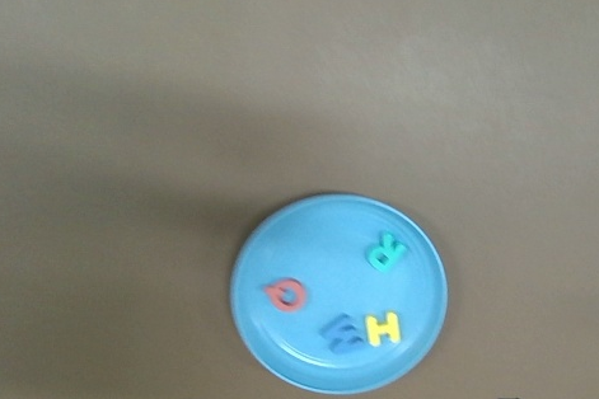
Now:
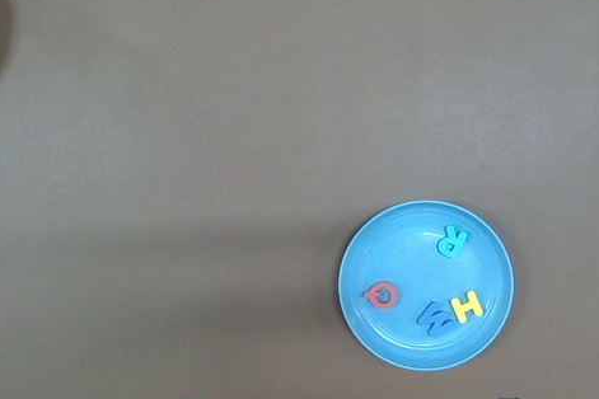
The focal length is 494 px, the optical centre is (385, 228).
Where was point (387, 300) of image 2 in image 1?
[291, 301]
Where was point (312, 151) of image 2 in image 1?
[236, 97]
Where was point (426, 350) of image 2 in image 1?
[324, 367]
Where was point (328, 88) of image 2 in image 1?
[277, 19]
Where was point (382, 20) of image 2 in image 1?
out of view
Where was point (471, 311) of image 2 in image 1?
[386, 335]
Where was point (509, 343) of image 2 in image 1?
[419, 376]
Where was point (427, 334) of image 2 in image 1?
[330, 350]
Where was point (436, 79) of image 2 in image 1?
[418, 49]
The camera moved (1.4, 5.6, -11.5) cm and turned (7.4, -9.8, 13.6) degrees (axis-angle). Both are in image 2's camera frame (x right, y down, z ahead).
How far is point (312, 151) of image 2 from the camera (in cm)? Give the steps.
Match in image 1: (236, 97)
Lens distortion: small
Without the rotation = (236, 97) rotated by (-7.4, 9.8, -13.6) degrees = (309, 193)
Parallax in y = 193 - 151 = 42 px
Pixels from centre = 193 - 228 = -35 px
Depth = (focal length * move down - pixels from centre * move ahead) / parallax = (494 * 5.6 - (-35) * (-11.5)) / 42 = (2766.4 - 402.5) / 42 = 2363.9 / 42 = 56.3 cm
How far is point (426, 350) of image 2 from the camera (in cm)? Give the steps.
Match in image 1: (324, 367)
Lens distortion: small
Without the rotation = (324, 367) rotated by (-7.4, 9.8, -13.6) degrees = (451, 439)
Parallax in y = 439 - 350 = 89 px
Pixels from centre = 439 - 228 = 211 px
Depth = (focal length * move down - pixels from centre * move ahead) / parallax = (494 * 5.6 - 211 * (-11.5)) / 89 = (2766.4 - (-2426.5)) / 89 = 5192.9 / 89 = 58.3 cm
